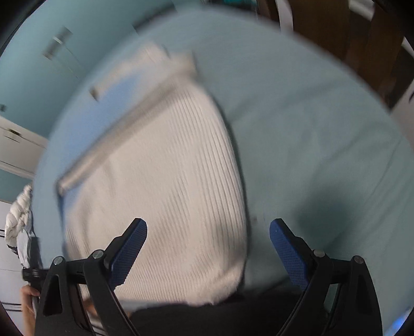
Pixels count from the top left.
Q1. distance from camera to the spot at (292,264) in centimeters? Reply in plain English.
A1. Measured from the camera, the spot at (292,264) is 6.9 centimetres away.

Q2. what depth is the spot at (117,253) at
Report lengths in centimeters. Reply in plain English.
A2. Looking through the camera, the spot at (117,253) is about 6.7 centimetres away.

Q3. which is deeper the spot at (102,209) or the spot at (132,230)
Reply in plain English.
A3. Out of the spot at (102,209) and the spot at (132,230), the one further from the camera is the spot at (102,209).

